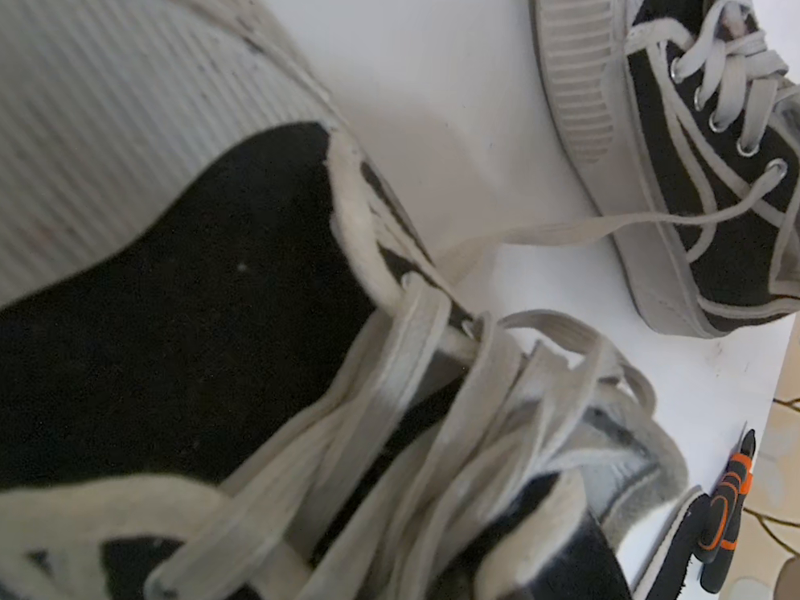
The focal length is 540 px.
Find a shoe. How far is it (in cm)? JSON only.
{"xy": [684, 118], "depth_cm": 20.0}
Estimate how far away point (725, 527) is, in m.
0.500
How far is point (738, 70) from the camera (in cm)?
20.1
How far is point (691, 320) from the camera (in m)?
0.280
